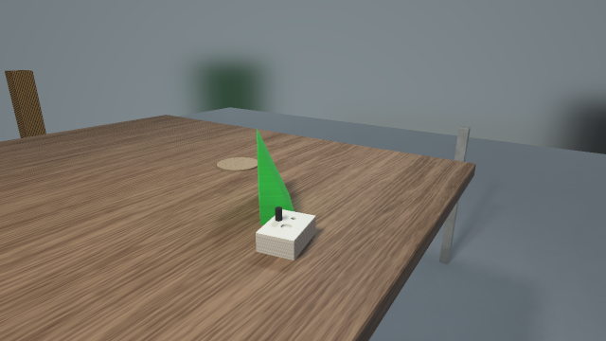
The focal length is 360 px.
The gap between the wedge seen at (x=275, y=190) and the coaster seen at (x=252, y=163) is 13 cm.
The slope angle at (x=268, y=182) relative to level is 90°.
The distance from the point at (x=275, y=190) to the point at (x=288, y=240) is 10 cm.
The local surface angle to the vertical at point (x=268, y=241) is 1°.
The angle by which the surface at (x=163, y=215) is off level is 0°.
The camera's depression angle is 18°.
